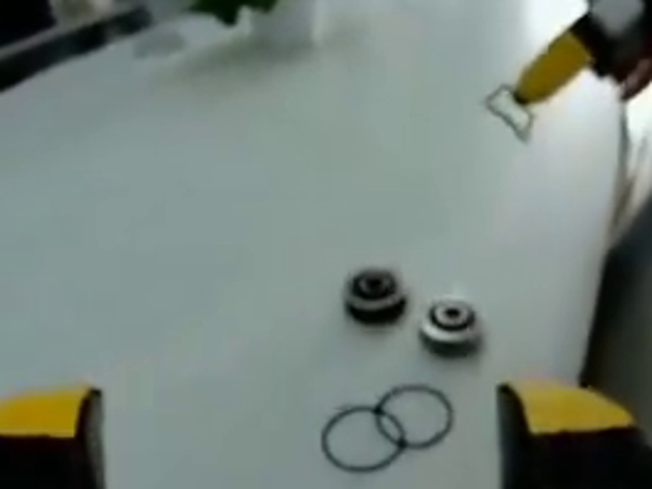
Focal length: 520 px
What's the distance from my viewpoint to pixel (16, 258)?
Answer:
45 centimeters
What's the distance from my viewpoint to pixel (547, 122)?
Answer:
56 centimeters
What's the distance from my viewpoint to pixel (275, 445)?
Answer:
28 centimeters
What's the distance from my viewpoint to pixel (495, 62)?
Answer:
75 centimeters
